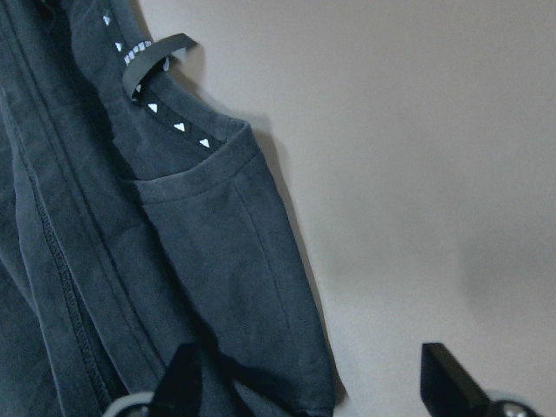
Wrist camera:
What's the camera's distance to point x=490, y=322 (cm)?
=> Roughly 19.4 cm from the viewpoint.
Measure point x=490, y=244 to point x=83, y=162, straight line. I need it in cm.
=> They're about 23.7 cm apart.
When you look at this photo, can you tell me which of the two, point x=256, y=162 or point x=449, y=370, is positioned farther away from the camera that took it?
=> Point x=256, y=162, I'd say.
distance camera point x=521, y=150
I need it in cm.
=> It's roughly 19.8 cm from the lens.
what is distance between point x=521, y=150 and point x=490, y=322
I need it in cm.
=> 8.5 cm or so.
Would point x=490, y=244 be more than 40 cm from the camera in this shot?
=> Nope.
